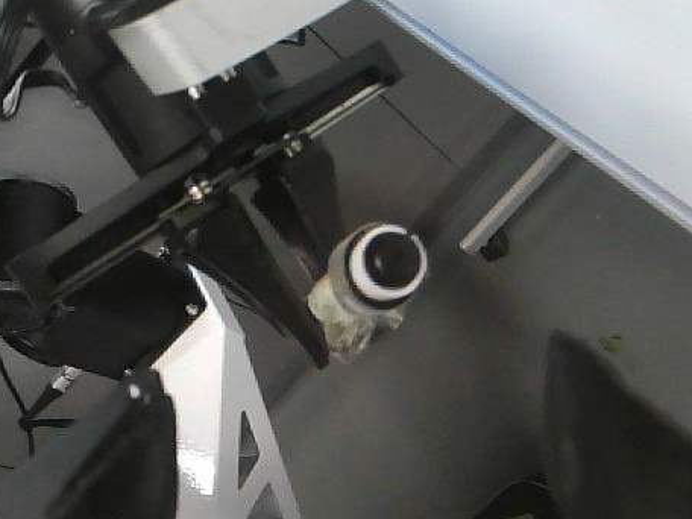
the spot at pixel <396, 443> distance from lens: 125.2 cm
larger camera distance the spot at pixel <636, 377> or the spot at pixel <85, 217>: the spot at pixel <636, 377>
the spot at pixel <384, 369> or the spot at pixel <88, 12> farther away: the spot at pixel <384, 369>
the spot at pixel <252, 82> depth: 25.3 cm
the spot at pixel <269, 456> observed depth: 61.4 cm
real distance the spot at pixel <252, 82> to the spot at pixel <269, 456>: 42.2 cm
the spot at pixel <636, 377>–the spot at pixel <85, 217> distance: 97.4 cm
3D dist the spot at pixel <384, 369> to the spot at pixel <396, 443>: 12.8 cm
